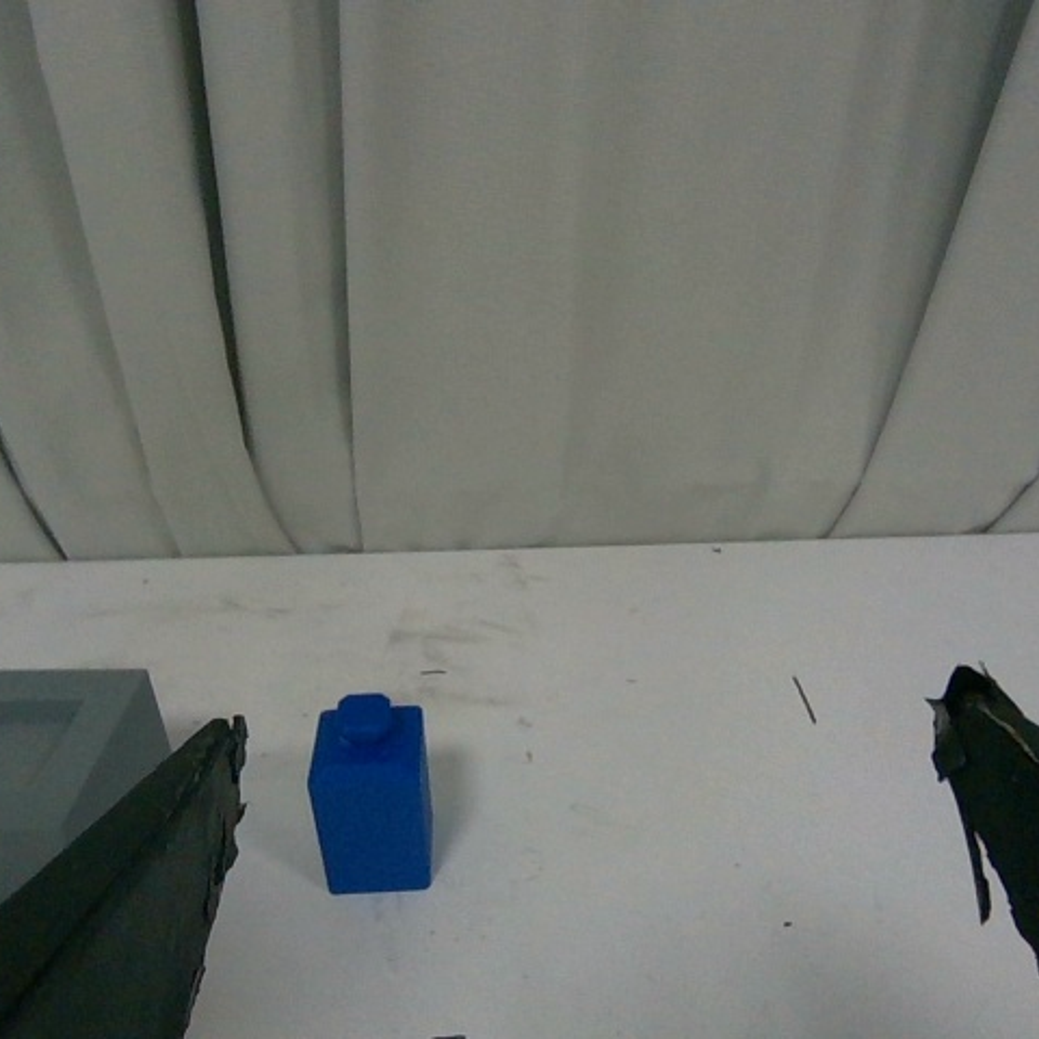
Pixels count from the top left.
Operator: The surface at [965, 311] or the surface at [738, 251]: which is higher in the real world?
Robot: the surface at [738, 251]
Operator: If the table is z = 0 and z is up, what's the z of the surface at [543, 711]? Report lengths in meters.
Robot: roughly 0.000m
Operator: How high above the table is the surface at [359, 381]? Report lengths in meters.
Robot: roughly 0.145m
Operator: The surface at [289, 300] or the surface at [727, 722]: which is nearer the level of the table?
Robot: the surface at [727, 722]
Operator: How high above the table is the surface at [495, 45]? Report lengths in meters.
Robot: roughly 0.323m
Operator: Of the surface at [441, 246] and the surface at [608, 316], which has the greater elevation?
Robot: the surface at [441, 246]
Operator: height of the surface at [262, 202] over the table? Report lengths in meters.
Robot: roughly 0.252m
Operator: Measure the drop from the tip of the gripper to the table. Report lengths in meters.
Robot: roughly 0.262m
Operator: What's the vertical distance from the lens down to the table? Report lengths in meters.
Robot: roughly 0.333m
